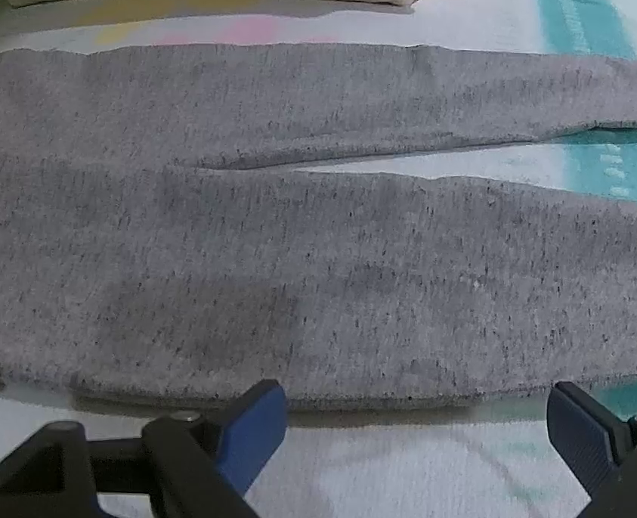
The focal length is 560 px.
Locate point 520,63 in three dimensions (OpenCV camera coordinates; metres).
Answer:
(0.170, -0.172, 0.445)

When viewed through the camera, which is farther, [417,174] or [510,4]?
[510,4]

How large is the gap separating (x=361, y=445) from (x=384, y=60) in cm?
34.3

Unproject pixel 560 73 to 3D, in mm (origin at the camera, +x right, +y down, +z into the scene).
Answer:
(202, -161, 432)

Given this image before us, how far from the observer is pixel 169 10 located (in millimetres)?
599

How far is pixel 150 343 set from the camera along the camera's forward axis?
0.200 meters

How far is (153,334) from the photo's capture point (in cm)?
20.2

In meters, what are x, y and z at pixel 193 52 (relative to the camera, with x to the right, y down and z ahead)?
(-0.113, -0.176, 0.457)

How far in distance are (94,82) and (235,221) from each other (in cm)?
28.7

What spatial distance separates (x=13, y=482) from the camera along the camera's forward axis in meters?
0.072

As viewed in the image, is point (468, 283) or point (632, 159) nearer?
point (468, 283)

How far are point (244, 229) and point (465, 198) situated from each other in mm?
95

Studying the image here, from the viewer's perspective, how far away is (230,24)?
0.546 m

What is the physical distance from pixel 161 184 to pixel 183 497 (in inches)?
7.64

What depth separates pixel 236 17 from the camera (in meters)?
0.564

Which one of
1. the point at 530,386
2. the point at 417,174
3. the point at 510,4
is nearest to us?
the point at 530,386

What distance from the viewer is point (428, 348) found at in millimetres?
197

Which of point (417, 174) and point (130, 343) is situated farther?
point (417, 174)

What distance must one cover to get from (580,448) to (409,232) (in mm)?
140

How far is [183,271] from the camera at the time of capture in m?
0.221

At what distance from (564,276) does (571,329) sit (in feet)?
0.083

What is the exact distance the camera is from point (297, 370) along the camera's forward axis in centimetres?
19.4

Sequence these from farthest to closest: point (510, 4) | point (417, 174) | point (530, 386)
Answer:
point (510, 4) > point (417, 174) > point (530, 386)
